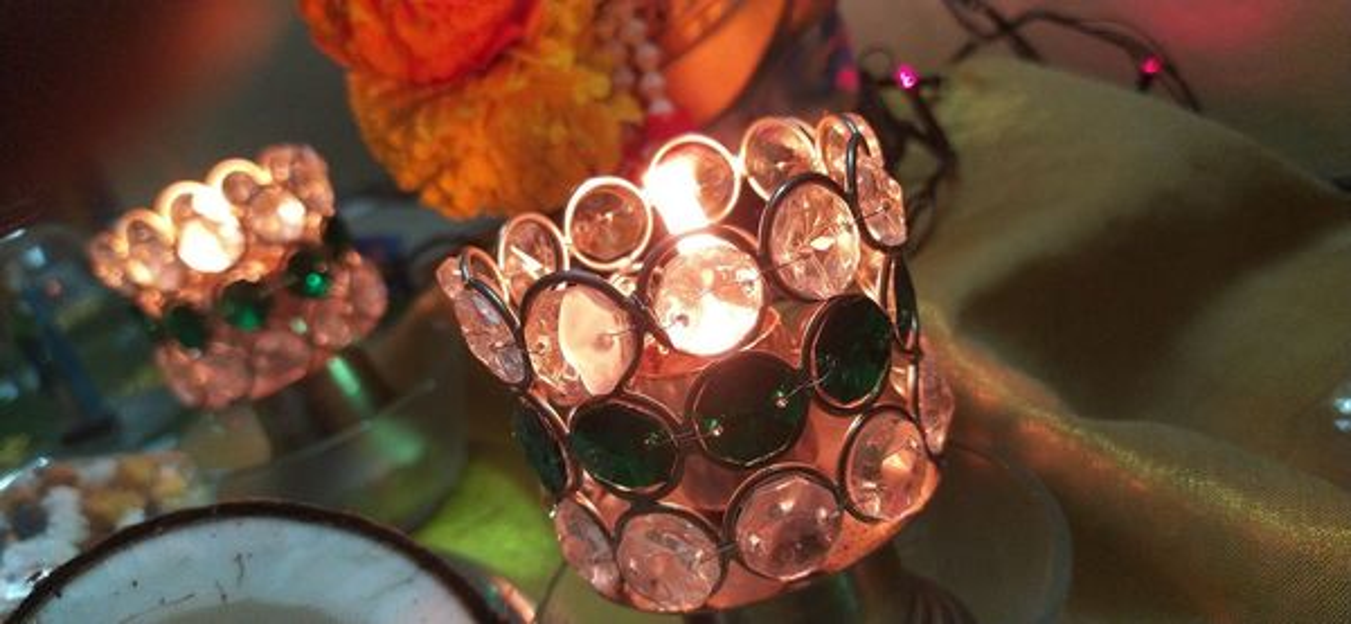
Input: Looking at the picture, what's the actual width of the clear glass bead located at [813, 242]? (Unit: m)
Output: 0.020 m
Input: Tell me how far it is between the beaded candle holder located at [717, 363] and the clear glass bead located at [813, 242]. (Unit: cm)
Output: 2.8 cm
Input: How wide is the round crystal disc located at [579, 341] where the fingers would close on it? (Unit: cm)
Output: 2.0 cm
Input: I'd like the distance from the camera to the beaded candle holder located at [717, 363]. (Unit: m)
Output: 0.364 m
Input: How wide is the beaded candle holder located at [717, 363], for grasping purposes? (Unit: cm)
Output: 8.2 cm
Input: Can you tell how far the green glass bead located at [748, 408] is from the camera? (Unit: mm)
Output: 365 mm
